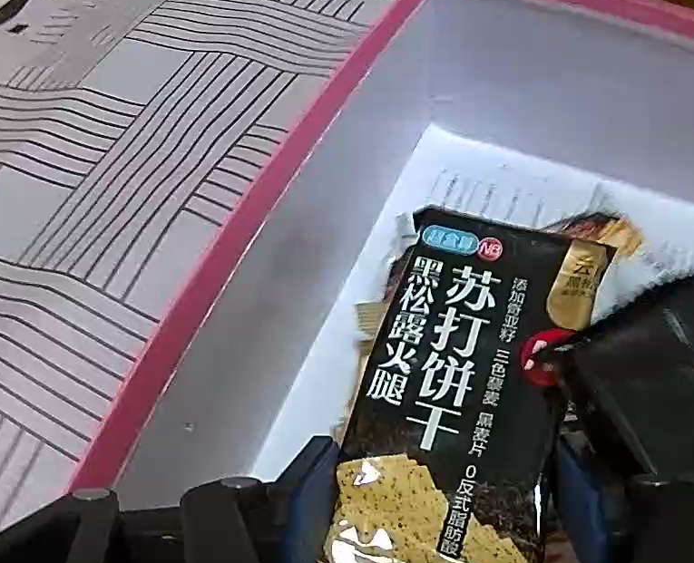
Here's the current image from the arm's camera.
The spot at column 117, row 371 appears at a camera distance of 27.3 centimetres.
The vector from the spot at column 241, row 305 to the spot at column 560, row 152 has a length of 20.6 centimetres.
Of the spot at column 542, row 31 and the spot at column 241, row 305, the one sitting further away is the spot at column 542, row 31.
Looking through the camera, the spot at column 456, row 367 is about 15.7 centimetres away.
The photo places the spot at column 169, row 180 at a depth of 33.8 centimetres.
